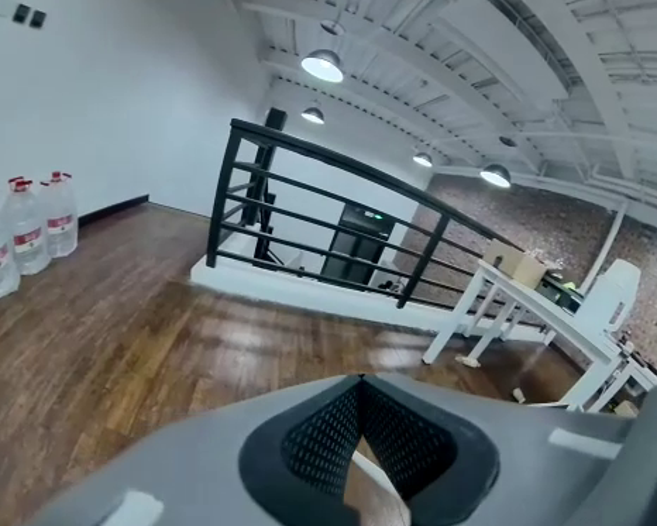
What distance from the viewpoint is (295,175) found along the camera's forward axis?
5.714m

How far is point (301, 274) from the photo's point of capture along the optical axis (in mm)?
1420

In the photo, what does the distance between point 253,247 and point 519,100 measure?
4.158 m

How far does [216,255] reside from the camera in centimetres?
130.9

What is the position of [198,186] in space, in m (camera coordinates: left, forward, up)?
(2.303, 3.420, 1.334)

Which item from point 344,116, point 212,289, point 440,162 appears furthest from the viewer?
point 440,162

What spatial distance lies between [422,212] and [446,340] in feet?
21.074

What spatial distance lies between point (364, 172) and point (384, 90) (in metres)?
4.264

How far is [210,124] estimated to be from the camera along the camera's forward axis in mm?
3031

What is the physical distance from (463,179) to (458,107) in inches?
104.99

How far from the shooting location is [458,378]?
46.36 inches

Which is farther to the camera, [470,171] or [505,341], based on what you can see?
[470,171]

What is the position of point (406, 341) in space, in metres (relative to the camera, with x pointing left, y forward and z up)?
(-0.566, 1.430, -0.582)

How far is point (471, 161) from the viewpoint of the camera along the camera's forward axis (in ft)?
15.228

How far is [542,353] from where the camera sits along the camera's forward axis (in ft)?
6.195

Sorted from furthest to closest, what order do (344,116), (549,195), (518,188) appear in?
(344,116) → (518,188) → (549,195)

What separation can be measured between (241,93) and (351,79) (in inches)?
89.23

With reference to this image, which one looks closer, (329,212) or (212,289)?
(212,289)

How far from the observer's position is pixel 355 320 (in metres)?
1.495

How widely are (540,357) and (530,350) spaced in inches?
6.57

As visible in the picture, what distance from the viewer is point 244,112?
13.522ft

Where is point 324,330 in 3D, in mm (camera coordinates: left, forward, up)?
(27, 1288, -420)
